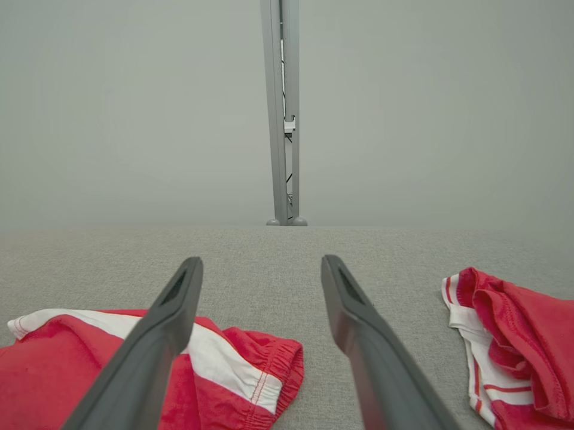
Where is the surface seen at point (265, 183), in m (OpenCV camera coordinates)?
(-0.057, -0.083, 0.766)

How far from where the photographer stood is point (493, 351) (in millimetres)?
243

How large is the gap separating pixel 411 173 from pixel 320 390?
2.041 feet

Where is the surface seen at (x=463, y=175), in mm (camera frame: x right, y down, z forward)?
(410, -92, 730)

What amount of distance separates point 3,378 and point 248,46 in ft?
2.232

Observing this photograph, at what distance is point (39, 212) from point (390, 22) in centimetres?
105.5

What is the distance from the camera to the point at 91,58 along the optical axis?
0.657m

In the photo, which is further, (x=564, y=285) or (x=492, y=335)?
(x=564, y=285)

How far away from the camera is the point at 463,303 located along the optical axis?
306 millimetres

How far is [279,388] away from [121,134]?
2.455ft

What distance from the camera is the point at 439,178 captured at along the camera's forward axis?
0.737 meters

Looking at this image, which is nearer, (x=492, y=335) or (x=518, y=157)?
(x=492, y=335)

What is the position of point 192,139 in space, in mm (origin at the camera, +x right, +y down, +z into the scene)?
(-238, -189, 726)

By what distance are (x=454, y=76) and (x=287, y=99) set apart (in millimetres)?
345

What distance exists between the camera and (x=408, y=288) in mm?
339

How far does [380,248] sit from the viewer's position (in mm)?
423

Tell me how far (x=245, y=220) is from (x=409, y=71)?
50.7cm

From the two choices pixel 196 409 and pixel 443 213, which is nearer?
pixel 196 409

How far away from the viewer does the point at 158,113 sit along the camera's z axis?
0.704 metres

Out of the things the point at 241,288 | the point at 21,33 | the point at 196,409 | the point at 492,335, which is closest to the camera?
the point at 196,409

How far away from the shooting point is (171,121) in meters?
0.711

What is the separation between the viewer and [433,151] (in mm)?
714

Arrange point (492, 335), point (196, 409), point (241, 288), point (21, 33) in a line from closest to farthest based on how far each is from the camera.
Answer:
point (196, 409) < point (492, 335) < point (241, 288) < point (21, 33)
